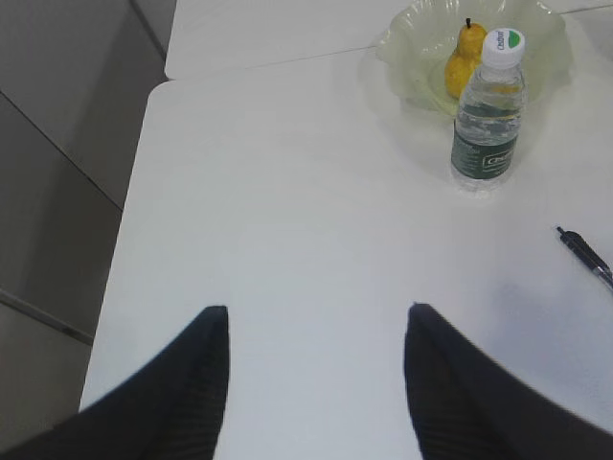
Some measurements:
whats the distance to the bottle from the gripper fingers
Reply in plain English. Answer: Measured from the fingertips, the bottle is 35.4 cm away.
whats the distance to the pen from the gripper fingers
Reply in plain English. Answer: Measured from the fingertips, the pen is 42.0 cm away.
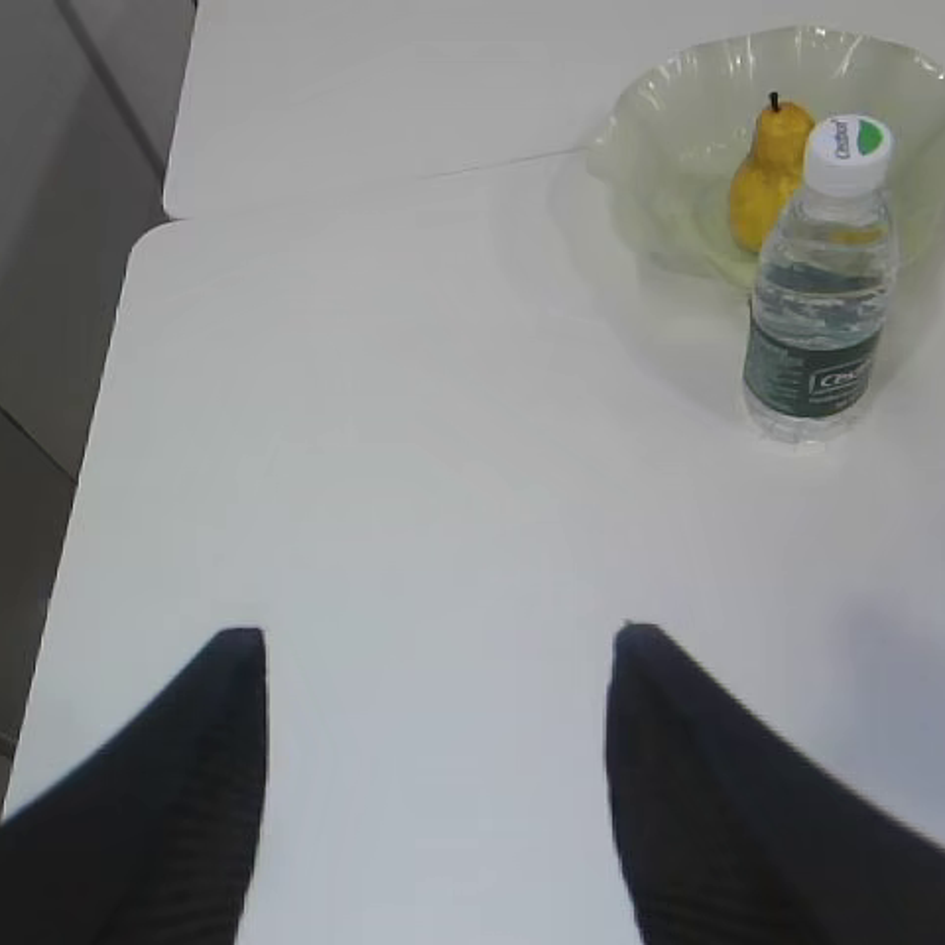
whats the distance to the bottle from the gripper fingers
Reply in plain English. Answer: Measured from the fingertips, the bottle is 35.6 cm away.
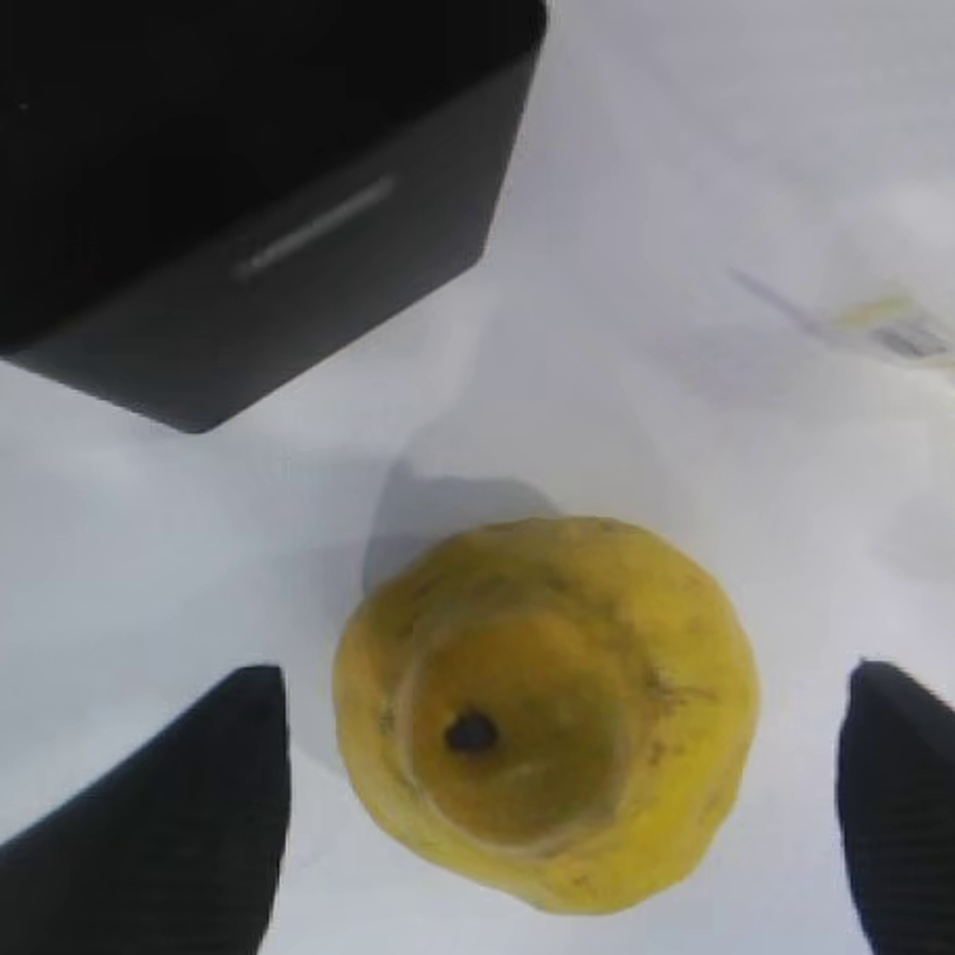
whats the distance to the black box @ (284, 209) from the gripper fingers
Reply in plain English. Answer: Measured from the fingertips, the black box is 6.9 cm away.
